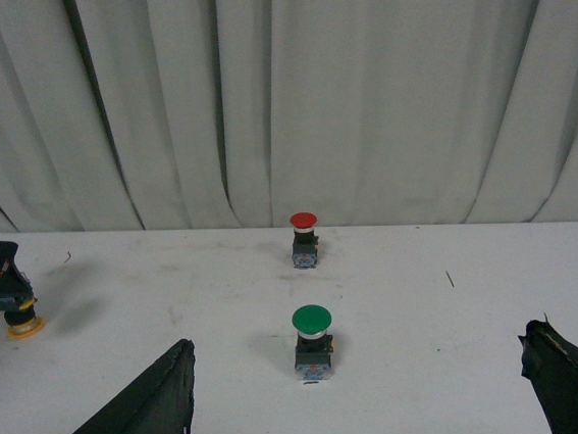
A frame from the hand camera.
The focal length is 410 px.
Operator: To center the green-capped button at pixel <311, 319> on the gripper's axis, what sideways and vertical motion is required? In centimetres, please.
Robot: left by 0.8 cm, down by 18.4 cm
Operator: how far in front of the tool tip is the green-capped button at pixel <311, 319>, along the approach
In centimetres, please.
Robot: 23.0 cm
